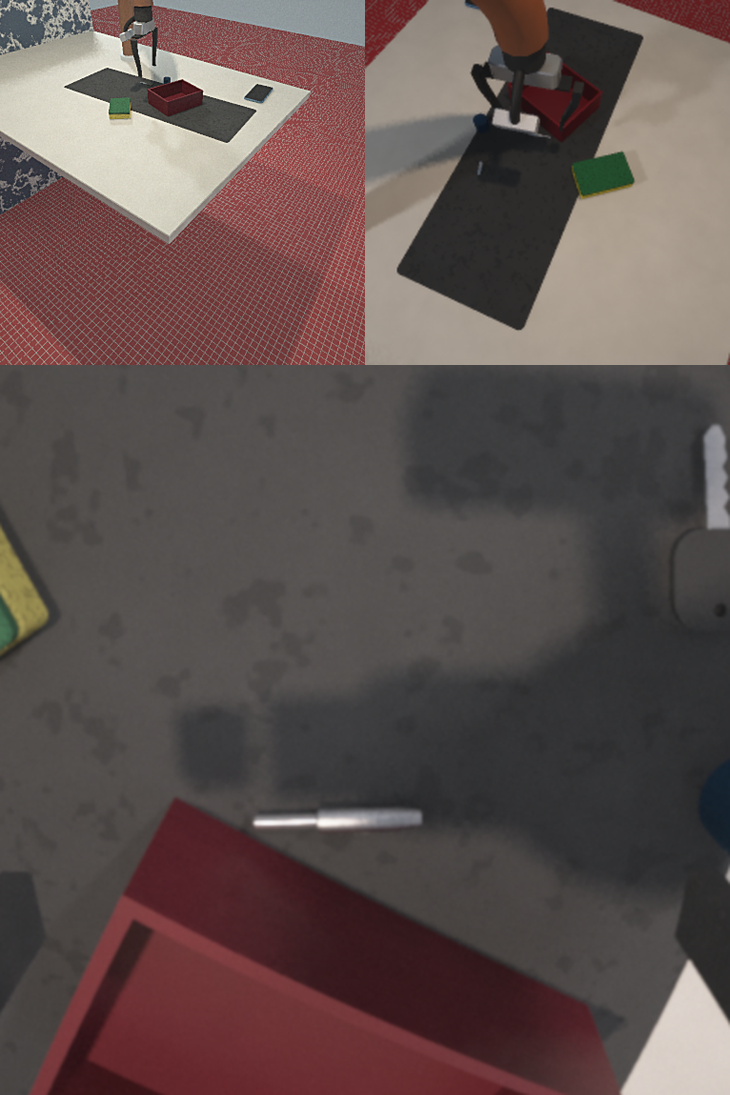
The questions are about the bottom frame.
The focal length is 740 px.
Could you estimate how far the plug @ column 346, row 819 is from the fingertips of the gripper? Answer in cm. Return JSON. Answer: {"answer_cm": 9}
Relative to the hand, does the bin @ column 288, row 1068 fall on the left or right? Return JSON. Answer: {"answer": "left"}
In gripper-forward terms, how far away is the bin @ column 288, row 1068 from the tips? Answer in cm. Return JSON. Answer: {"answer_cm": 9}
